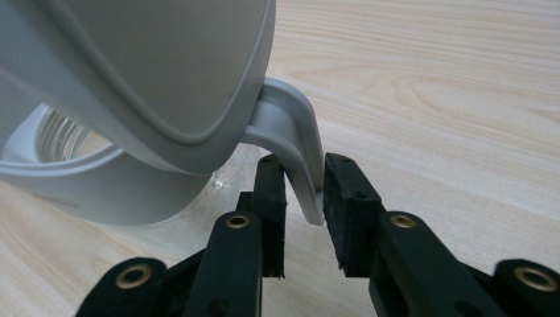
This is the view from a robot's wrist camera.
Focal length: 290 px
Prompt: From where this photo was taken, how far away is the point at column 301, row 25? I need it in inches. Number only.
Response: 10.1

Prompt: Is the separation between the point at column 99, row 264 and the camera under 9.7 in?
Response: yep

Prompt: Depth reading at the point at column 291, row 40? I need it in inches. Number only.
Response: 9.7

Prompt: ok so the point at column 424, row 185 and the point at column 250, row 130, which one is further away from the camera in this shot
Response: point at column 424, row 185

Prompt: In terms of distance to the camera, which is greater: the point at column 388, row 219 or the point at column 489, row 147?
Response: point at column 489, row 147

Prompt: What is the Euclidean distance between the point at column 250, row 130 and the point at column 291, row 40? I need it in inches. Number only.
Response: 7.4

